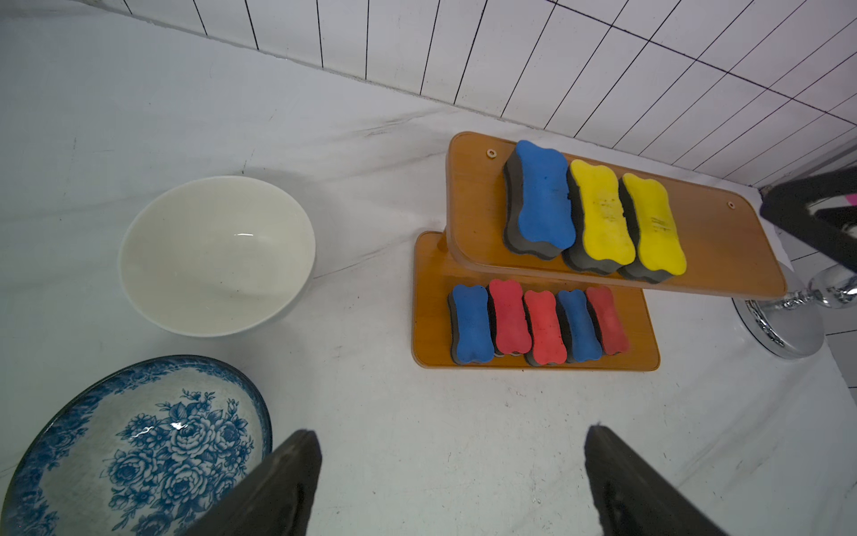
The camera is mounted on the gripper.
Q1. What is the Euclidean distance from the gripper fingertips to the white bowl at (218, 255)? [cm]
A1. ~26.7 cm.

Q2. My fingers vs the blue floral bowl at (135, 445): how far apart, left to right? [cm]
A2. Left 20.4 cm.

Q3. Along the line the hand is pointing, how far ahead of the fingertips does the blue floral bowl at (135, 445) lie? [cm]
A3. ~6.6 cm.

Q4. What vertical offset, in the gripper frame, lies between the blue floral bowl at (135, 445) and the gripper's approach axis? [cm]
A4. Down 9.8 cm.

